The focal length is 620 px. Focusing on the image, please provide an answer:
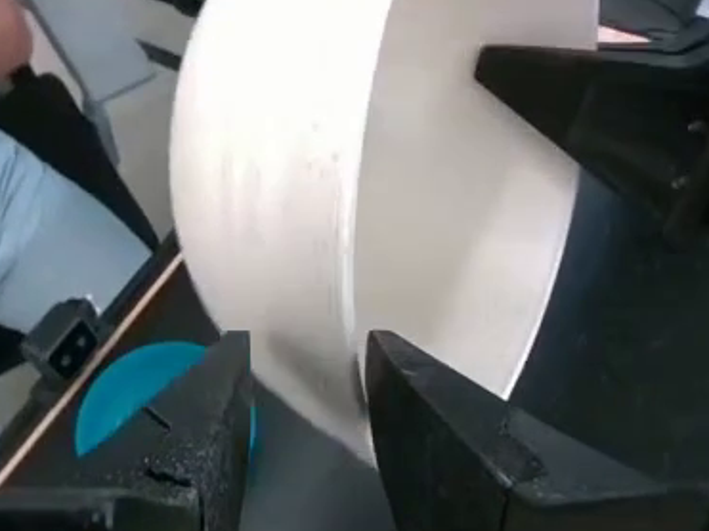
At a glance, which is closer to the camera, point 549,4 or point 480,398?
point 480,398

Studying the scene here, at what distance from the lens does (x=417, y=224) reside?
215mm

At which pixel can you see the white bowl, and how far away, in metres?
[381, 169], 0.207 metres

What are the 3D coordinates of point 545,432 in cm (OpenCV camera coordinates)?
(2.1, 1.9, 7.5)

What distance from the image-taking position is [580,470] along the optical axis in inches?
2.60

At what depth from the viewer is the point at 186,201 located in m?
0.126

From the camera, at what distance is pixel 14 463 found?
1.361 ft

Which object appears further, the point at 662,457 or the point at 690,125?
the point at 662,457

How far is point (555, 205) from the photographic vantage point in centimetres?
21.7

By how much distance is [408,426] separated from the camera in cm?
8.7

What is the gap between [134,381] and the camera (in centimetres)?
43.3

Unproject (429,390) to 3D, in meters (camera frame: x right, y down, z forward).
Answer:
(0.009, 0.016, 0.084)

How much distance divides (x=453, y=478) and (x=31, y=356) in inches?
16.25

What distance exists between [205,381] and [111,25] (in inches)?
33.17

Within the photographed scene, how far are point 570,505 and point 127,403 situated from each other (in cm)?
42.7

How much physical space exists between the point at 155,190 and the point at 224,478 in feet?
5.168

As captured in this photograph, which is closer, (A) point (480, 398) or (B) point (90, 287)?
(A) point (480, 398)

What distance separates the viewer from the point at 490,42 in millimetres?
203
